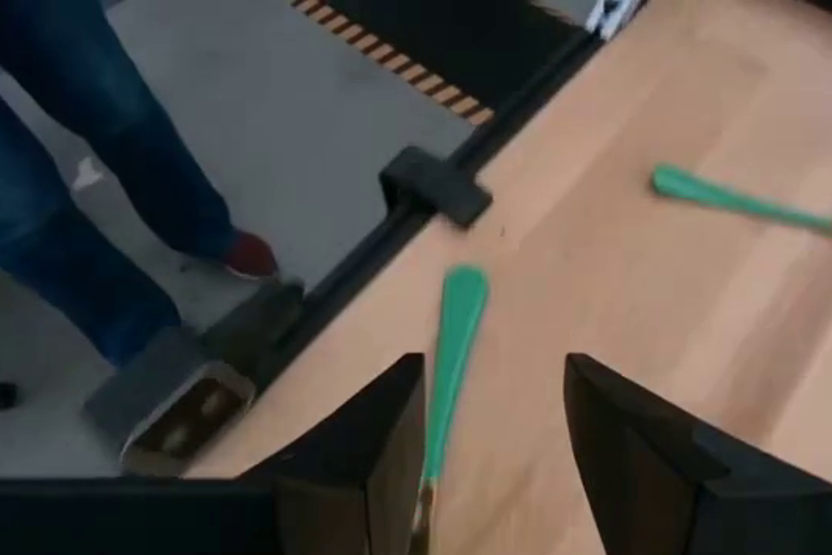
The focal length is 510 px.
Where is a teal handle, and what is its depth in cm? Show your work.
Position in the image: (677, 185)
Edge pixels: (654, 177), (831, 218)
Size in pixels = sqrt((831 - 654)^2 + (218 - 177)^2) = 182 px
Physical size ≈ 9.3 cm
Depth = focal length * physical size / size in pixels = 510 * 9.3 / 182 = 26.1 cm
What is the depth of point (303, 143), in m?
1.29
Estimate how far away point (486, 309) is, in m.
0.24
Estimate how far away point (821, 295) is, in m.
0.24
